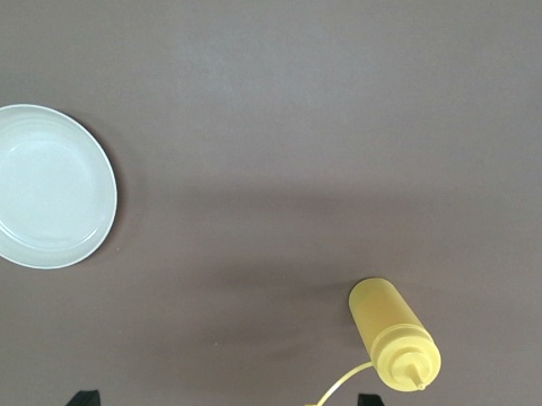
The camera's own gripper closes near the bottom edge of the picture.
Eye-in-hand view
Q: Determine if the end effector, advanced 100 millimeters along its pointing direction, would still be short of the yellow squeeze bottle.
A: Yes.
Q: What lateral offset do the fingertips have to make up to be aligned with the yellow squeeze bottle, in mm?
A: Right: 145 millimeters.
